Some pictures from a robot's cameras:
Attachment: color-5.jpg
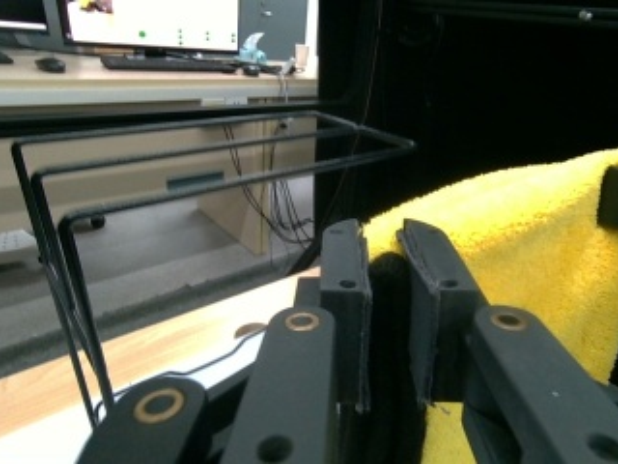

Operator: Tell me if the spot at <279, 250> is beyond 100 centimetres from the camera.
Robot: yes
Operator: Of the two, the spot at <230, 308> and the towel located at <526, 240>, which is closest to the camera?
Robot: the towel located at <526, 240>
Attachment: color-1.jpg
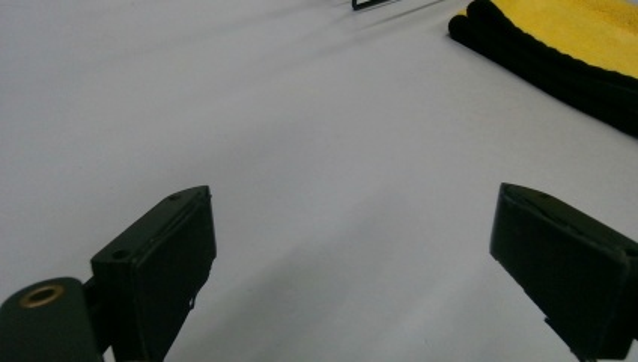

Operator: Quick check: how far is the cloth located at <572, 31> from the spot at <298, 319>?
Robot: approx. 32.1 centimetres
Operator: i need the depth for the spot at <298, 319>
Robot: approx. 12.8 centimetres
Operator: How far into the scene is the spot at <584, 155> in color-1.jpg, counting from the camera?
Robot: approx. 20.1 centimetres
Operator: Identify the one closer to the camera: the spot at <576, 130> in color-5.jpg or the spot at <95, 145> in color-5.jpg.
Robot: the spot at <576, 130> in color-5.jpg
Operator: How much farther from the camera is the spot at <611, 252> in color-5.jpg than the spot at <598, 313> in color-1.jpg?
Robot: 10.2 centimetres
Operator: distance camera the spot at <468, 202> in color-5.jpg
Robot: approx. 14.1 centimetres
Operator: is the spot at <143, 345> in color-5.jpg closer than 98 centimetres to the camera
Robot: yes
